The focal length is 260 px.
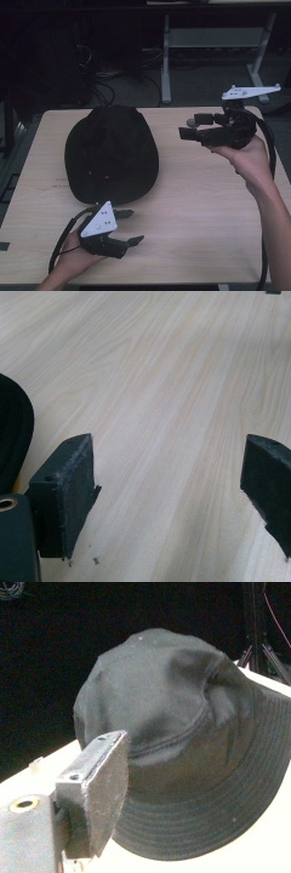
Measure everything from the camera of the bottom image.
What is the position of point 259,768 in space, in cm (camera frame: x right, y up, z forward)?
(12.5, -4.5, 27.6)

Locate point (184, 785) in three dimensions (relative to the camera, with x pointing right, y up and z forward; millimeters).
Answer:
(38, -55, 248)

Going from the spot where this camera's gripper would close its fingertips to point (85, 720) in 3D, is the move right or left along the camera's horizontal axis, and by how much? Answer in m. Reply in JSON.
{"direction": "left", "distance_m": 0.078}

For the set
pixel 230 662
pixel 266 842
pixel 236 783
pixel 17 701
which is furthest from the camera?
pixel 17 701

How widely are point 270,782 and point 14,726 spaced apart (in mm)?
1082

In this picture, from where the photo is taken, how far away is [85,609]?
1050mm

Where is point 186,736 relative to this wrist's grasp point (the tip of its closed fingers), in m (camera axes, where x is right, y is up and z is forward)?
(0.006, -0.001, 0.098)

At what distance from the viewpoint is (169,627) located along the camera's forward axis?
48.61 inches

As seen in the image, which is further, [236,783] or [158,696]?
[236,783]

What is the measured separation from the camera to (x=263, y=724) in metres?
0.277

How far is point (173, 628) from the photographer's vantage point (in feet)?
4.090

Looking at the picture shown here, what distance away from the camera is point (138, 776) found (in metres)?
0.233

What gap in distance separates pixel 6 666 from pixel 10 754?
373mm

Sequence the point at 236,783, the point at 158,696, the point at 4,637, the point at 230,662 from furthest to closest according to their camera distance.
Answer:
the point at 4,637
the point at 236,783
the point at 230,662
the point at 158,696

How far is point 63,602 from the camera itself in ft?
3.306

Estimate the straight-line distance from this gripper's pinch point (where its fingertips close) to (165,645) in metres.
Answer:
0.139

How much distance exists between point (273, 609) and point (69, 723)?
3.822 feet

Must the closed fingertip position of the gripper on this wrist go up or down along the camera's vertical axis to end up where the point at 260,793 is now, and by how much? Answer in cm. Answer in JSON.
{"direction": "down", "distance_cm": 6.7}

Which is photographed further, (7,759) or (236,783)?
(7,759)

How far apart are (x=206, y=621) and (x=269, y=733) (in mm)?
1177

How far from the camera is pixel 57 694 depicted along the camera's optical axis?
1.154 metres

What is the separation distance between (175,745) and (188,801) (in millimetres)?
91

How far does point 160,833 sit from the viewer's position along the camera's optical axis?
0.934 ft

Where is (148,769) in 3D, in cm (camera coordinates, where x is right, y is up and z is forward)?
(0.3, -3.5, 22.1)

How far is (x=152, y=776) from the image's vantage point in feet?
0.755

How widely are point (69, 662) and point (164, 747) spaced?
994 mm
